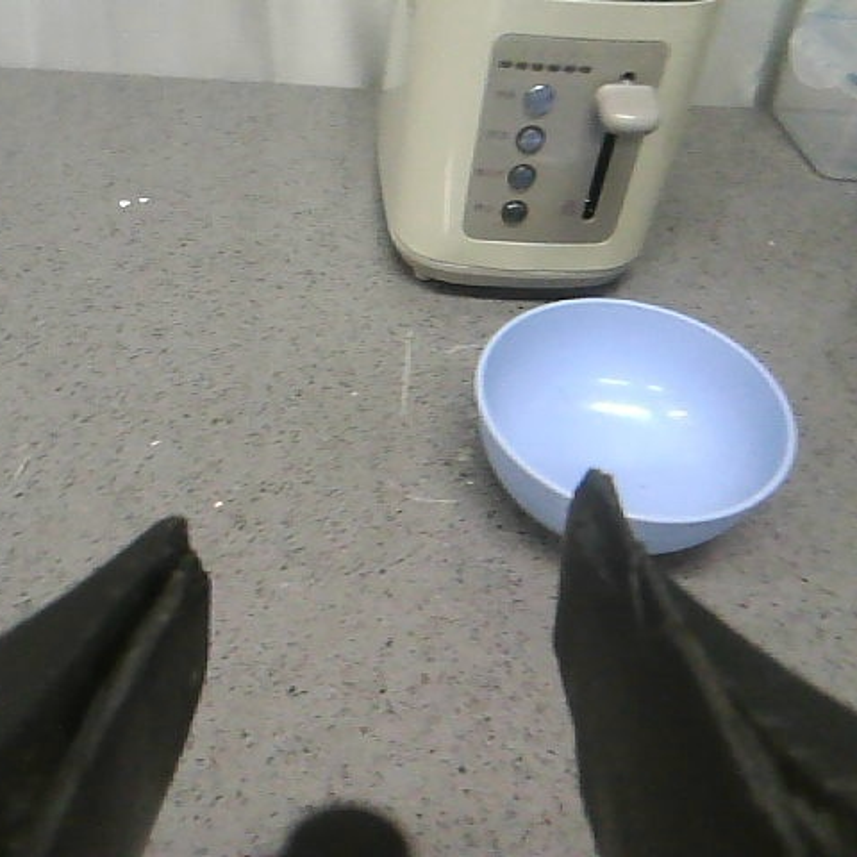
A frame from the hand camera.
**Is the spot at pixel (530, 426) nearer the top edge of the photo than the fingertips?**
yes

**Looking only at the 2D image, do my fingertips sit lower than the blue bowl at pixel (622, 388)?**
yes

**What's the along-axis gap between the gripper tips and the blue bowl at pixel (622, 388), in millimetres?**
301

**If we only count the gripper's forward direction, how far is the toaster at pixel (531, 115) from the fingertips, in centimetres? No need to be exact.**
34

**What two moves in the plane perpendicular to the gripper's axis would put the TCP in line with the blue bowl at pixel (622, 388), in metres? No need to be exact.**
0.11 to the right / 0.08 down

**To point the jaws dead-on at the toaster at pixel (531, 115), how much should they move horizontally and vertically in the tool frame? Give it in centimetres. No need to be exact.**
7 to the right / 5 up

